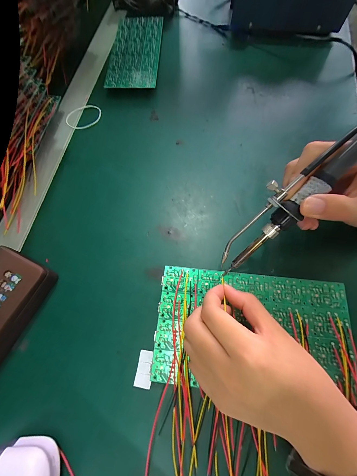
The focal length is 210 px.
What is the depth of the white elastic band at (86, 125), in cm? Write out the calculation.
Endpoints: (66, 124), (101, 111)
Physical span: about 5.5 cm
Apparent span = sqrt((101 - 66)^2 + (124 - 111)^2) = 37 px
Distance from the camera = focal length * physical span / apparent span = 210 * 5.5 / 37 = 31.2 cm
